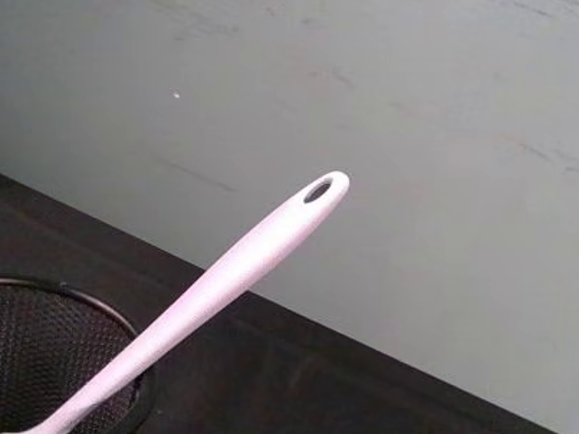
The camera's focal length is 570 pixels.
Prompt: what is distance of the white handle at (x=263, y=247) to the camera
Measure in inches.
Response: 6.9 inches

Prompt: Can the hand, opened 1 inch, get around the white handle at (x=263, y=247)?
Response: yes

Prompt: how big is the white handle at (x=263, y=247) lengthwise
Measure in inches.
Response: 4.8 inches

